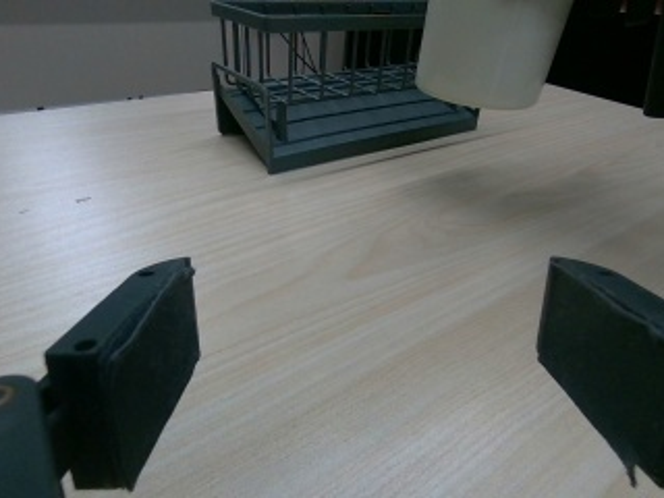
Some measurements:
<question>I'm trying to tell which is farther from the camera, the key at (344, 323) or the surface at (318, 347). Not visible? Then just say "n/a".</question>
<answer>n/a</answer>
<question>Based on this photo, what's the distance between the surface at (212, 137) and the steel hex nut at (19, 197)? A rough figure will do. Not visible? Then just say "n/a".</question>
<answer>n/a</answer>
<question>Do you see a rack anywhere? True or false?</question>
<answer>True.</answer>
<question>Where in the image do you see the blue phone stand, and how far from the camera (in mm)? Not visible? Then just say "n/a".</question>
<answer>n/a</answer>
